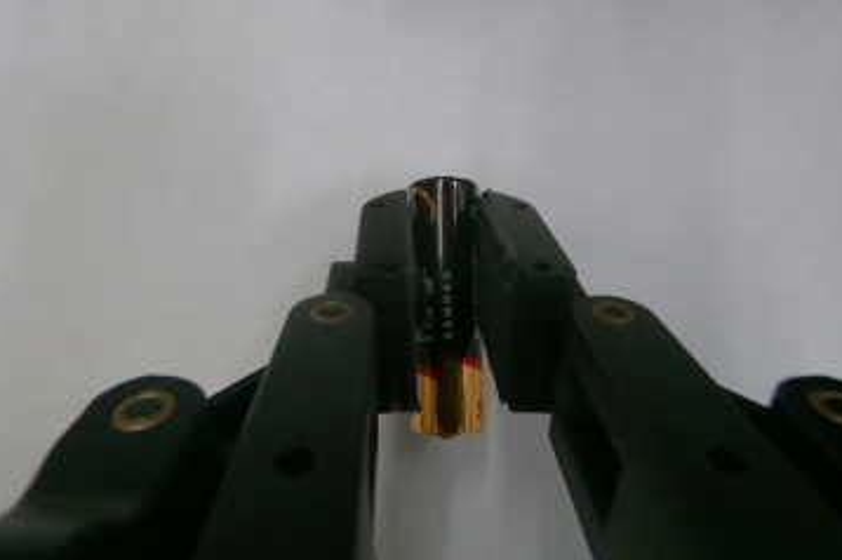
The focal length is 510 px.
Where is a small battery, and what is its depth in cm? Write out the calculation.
Pixel: (445, 417)
Endpoints: (444, 177), (447, 436)
Span in pixels = √((447 - 444)² + (436 - 177)²) = 259 px
Actual span ≈ 5.2 cm
Depth = focal length × actual span / span in pixels = 510 × 5.2 / 259 = 10.2 cm
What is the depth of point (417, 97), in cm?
13.2
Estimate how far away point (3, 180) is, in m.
0.12
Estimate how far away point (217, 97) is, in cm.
13.0
